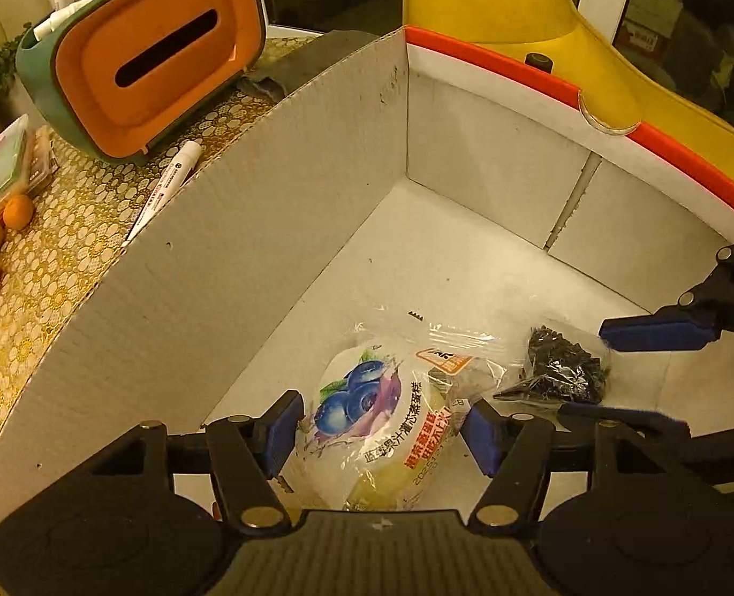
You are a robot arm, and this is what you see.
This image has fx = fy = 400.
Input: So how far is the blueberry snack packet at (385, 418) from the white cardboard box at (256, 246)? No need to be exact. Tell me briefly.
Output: roughly 9 cm
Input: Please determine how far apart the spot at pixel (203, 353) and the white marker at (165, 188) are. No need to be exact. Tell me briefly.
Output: roughly 15 cm
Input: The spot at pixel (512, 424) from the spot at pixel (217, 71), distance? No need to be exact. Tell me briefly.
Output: Roughly 33 cm in a straight line.
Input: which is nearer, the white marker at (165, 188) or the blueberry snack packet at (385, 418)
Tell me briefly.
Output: The blueberry snack packet, it seems.
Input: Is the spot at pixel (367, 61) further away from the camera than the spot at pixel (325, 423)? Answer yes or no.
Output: Yes.
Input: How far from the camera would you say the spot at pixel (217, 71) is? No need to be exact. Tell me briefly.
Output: Around 28 cm.
